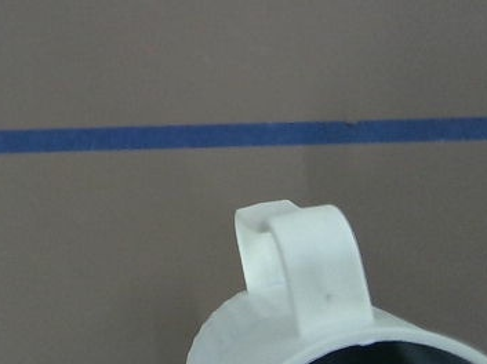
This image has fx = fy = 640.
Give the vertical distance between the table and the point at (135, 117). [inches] 0.0
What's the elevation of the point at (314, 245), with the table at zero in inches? 3.5
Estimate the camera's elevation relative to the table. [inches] 10.5
